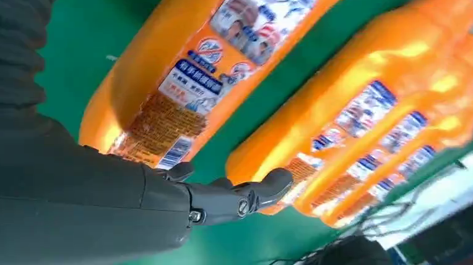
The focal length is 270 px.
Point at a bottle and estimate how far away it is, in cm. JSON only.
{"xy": [386, 57], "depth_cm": 22.2}
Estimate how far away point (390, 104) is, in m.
0.247
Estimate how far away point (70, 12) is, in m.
0.164
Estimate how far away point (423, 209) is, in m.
0.646
